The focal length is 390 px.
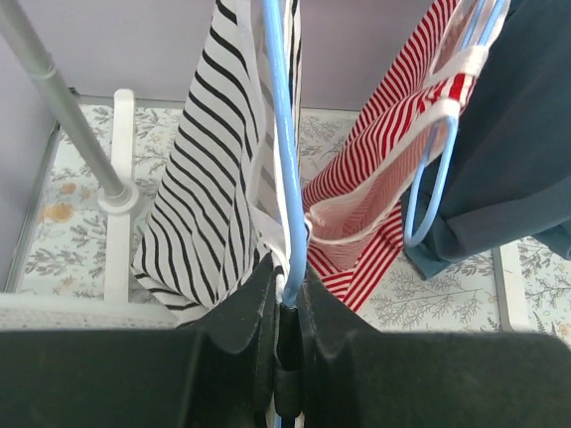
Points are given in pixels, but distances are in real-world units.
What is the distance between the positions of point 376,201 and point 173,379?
0.821ft

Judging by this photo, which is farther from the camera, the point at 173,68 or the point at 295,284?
the point at 173,68

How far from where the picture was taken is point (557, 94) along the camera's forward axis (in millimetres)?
339

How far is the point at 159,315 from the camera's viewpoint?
0.402 meters

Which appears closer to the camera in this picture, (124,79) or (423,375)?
(423,375)

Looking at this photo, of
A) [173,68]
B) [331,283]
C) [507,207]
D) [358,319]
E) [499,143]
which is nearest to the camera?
[358,319]

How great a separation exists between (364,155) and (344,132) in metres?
0.362

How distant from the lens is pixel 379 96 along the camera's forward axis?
503 mm

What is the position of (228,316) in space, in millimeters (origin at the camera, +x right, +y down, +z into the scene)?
(-12, 23, 86)

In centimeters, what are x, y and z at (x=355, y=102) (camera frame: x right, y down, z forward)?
(11.8, -18.9, 66.0)

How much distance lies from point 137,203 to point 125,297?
0.129 metres

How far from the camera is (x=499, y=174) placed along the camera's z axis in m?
0.415

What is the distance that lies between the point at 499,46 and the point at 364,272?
0.318 m

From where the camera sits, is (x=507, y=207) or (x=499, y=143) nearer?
(x=507, y=207)

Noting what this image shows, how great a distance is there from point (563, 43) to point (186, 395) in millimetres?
434

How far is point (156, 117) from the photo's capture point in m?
0.621

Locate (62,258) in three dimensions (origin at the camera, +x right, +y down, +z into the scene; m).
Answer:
(-0.298, 0.060, 0.518)

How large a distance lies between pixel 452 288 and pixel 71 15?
2.084 feet

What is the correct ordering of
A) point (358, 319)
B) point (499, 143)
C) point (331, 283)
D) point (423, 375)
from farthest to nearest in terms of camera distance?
point (331, 283) → point (499, 143) → point (358, 319) → point (423, 375)

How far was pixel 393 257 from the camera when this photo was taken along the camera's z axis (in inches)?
21.70

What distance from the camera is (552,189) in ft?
1.067

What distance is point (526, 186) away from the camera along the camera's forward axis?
369 millimetres

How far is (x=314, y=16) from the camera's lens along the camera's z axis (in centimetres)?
51.5
